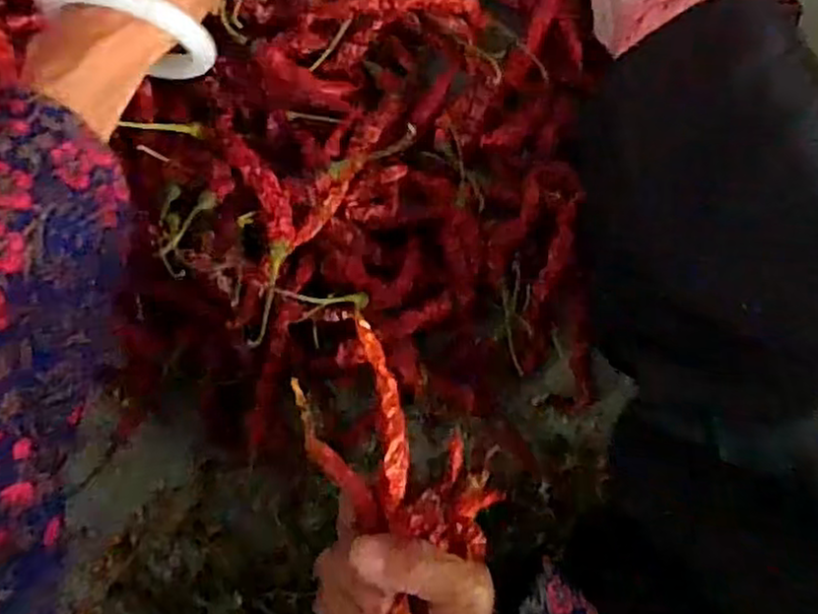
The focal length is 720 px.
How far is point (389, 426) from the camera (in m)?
0.291
